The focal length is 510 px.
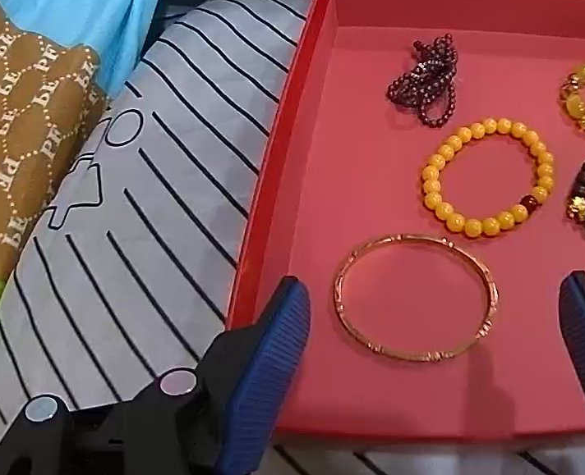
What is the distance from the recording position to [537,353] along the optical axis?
0.555 feet

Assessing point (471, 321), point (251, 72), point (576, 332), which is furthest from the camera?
point (251, 72)

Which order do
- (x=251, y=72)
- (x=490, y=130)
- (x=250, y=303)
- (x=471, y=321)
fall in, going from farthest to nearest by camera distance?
(x=251, y=72), (x=490, y=130), (x=471, y=321), (x=250, y=303)

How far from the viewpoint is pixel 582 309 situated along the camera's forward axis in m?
0.093

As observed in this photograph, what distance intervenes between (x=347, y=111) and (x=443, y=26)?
8.7 cm

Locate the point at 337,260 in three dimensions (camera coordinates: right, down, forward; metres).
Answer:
(0.018, 0.009, 0.205)

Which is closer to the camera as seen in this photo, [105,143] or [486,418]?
[486,418]

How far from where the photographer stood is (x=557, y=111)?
227 mm

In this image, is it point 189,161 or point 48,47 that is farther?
point 48,47

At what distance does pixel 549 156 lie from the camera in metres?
0.207

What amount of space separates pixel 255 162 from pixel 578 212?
0.491ft

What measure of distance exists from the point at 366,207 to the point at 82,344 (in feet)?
0.457

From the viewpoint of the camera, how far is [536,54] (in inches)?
9.86

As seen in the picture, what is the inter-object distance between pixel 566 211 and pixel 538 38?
12.6 cm

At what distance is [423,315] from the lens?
0.612 feet

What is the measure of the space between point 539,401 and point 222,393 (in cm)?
12.7

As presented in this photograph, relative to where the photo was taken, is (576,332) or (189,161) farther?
(189,161)

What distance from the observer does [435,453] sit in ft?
0.526

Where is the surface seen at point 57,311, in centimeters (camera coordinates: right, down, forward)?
(-10.9, 3.7, 21.3)

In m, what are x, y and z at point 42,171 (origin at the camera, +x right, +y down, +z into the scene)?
(-0.143, -0.030, 0.259)

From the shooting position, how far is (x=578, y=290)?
0.326ft

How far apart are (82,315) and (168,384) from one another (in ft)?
0.470

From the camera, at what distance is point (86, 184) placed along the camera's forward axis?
0.250m
